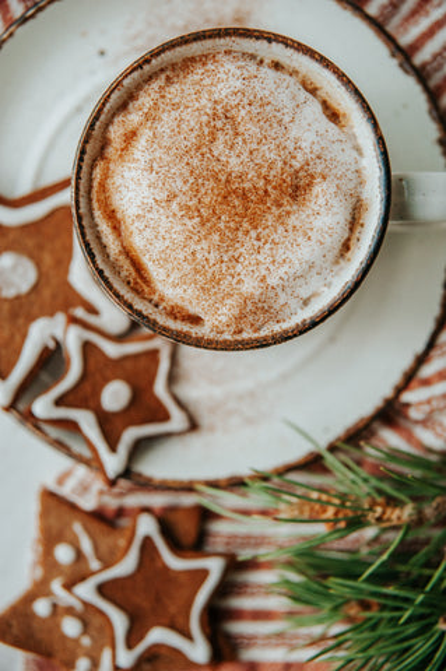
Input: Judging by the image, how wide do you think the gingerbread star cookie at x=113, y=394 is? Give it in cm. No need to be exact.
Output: approx. 4 cm
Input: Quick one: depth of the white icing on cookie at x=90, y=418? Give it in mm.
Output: approx. 312 mm
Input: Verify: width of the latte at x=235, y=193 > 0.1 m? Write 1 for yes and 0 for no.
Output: 0
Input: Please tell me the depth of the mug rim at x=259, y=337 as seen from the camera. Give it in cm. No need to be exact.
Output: approx. 27 cm
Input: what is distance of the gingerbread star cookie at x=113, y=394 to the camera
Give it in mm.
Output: approx. 316 mm
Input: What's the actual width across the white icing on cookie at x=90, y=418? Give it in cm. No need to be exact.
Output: approx. 4 cm
